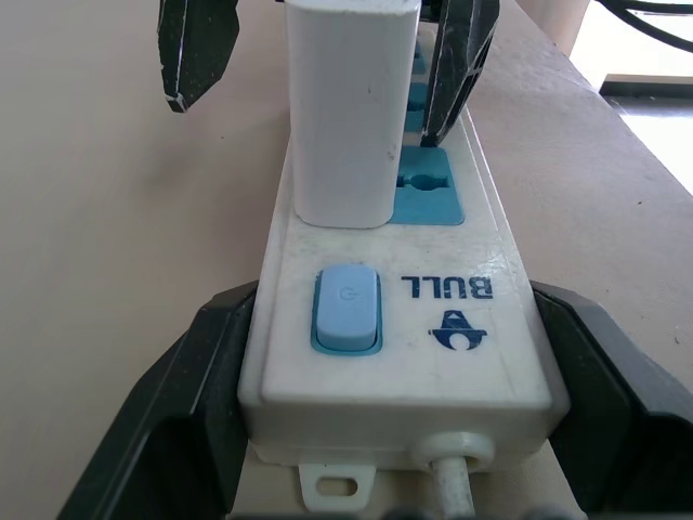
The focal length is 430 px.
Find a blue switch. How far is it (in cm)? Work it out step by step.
Pixel: (347, 309)
Opposite edges: (312, 309), (381, 309)
Span in pixels = 381 - 312 = 69 px
Physical span ~ 1.3 cm
Depth = focal length * physical span / span in pixels = 430 * 1.3 / 69 = 8.1 cm
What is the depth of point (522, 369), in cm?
7.4
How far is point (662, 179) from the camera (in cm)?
16.4
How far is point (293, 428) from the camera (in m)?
0.07
